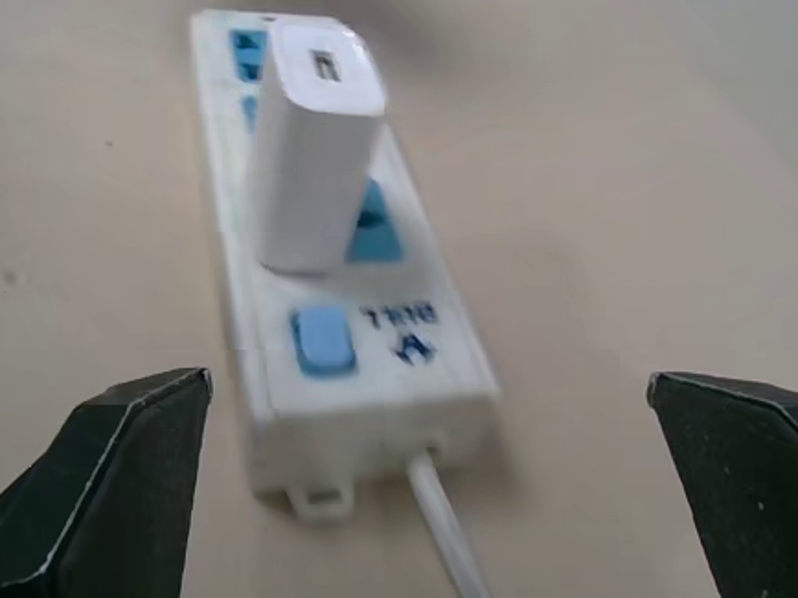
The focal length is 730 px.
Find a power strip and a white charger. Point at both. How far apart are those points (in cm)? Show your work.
Power strip: pixel (350, 357), depth ~ 16.6 cm
White charger: pixel (315, 146), depth ~ 16.0 cm
Difference across the image ~ 4.8 cm
Depth difference = 16.6 - 16.0 = 0.6 cm
Straight-line distance = sqrt(difference across the image**2 + depth difference**2) = sqrt(4.8**2 + 0.6**2) = 4.8 cm
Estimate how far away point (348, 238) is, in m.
0.181
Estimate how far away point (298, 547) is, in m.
0.173
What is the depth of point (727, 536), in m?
0.084
